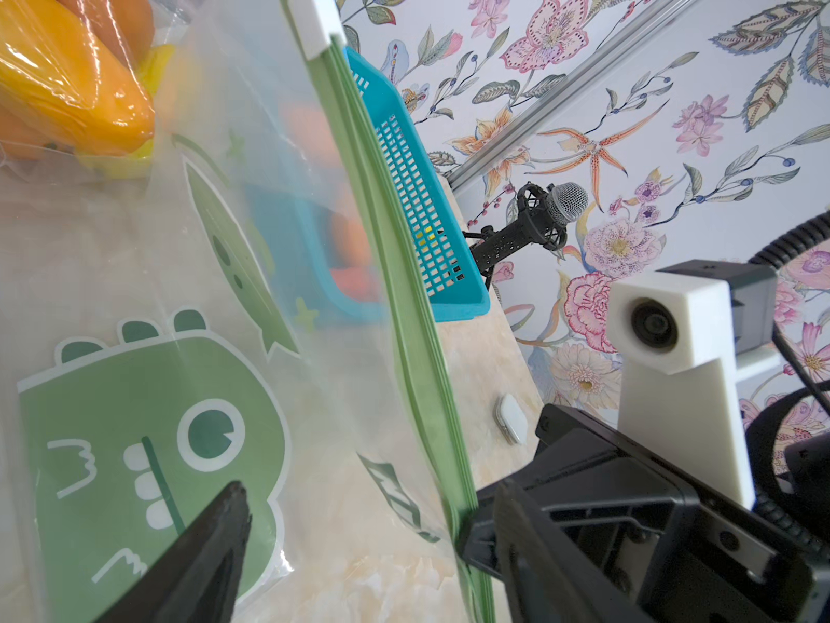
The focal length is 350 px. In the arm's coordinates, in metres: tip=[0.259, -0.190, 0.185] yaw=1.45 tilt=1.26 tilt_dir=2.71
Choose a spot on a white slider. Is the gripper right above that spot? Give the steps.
White slider: pixel (313, 26)
Going straight down, the gripper lands at: (161, 550)
Gap right in the picture ≈ -0.063 m, after correcting for the viewing angle (in raw pixels, the point is right of the landing spot)
Gap up in the picture ≈ 0.082 m
Picture right, in the arm's axes = (cos(yaw), sin(yaw)) = (cos(1.45), sin(1.45)) = (0.121, 0.993)
Picture up, in the arm's axes = (-sin(yaw), cos(yaw)) = (-0.993, 0.121)
Move = gap right × picture right + gap up × picture up = -0.063 × (0.121, 0.993) + 0.082 × (-0.993, 0.121) = (-0.089, -0.053) m
Target = tip + move = (0.259, -0.190) + (-0.089, -0.053) = (0.170, -0.243) m
Length of the move = √((-0.089)² + (-0.053)²) = 0.104 m
Lined up (within 0.02 m)? 0.104 ≥ 0.02, so no
